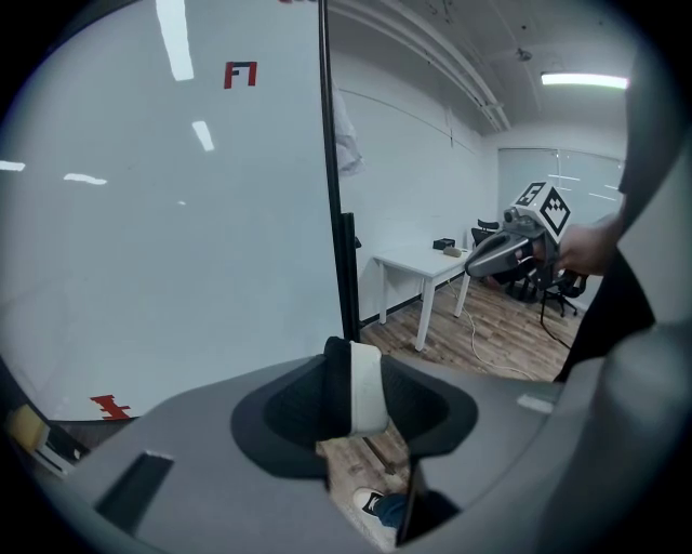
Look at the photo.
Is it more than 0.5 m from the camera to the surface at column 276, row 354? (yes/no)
no
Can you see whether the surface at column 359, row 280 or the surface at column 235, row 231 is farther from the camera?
the surface at column 359, row 280
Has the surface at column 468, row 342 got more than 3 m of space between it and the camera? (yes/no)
no
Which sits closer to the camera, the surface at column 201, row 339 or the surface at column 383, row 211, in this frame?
the surface at column 201, row 339
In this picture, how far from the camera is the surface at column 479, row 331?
roughly 1.43 m
